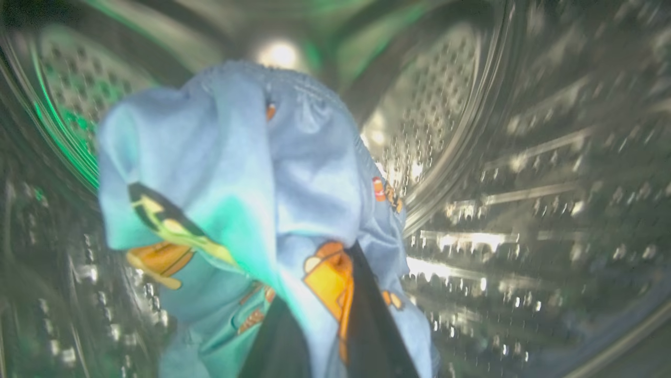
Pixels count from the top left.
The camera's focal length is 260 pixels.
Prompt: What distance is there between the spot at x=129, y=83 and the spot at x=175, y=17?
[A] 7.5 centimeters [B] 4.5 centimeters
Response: A

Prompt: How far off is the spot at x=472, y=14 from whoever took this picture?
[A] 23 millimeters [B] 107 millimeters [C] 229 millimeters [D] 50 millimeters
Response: C

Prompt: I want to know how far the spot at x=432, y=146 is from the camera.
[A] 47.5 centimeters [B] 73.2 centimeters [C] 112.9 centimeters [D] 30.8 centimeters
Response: D

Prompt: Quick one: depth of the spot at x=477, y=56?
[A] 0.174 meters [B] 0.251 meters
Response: B

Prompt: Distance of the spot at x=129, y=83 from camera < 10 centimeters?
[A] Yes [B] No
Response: B

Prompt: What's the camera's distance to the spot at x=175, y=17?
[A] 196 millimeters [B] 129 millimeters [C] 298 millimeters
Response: A

